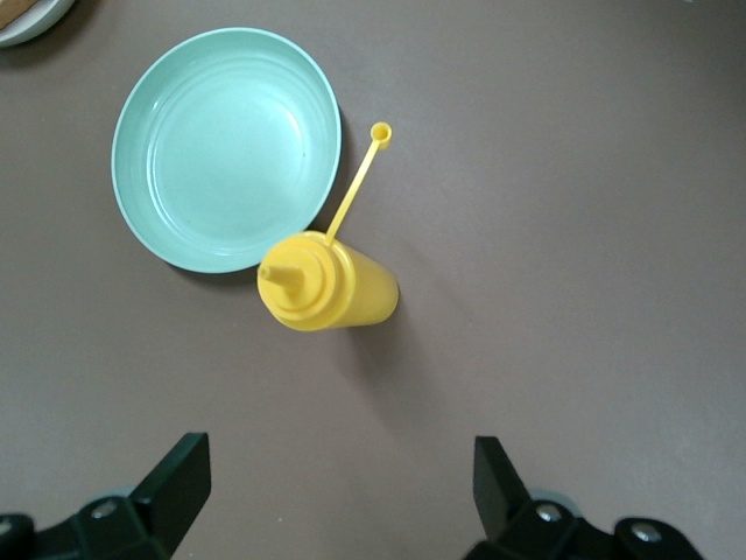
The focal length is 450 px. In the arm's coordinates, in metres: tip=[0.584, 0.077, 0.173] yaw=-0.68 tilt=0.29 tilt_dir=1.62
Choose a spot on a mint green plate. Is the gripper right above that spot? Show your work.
Mint green plate: at (226, 148)
Where the gripper would land: (405, 384)
Error right in the image ≈ -0.145 m
Error up in the image ≈ 0.194 m
Image right, in the arm's axes = (cos(yaw), sin(yaw)) = (cos(-0.68), sin(-0.68)) = (0.778, -0.629)
Image up, in the arm's axes = (-sin(yaw), cos(yaw)) = (0.629, 0.778)
Move = error right * image right + error up * image up = -0.145 * (0.778, -0.629) + 0.194 * (0.629, 0.778) = (0.009, 0.242) m
Target = tip + move = (0.584, 0.077) + (0.009, 0.242) = (0.593, 0.319) m
Distance to move = sqrt(0.009^2 + 0.242^2) = 0.242 m
Lined up (within 0.02 m)? 0.242 >= 0.02, so no
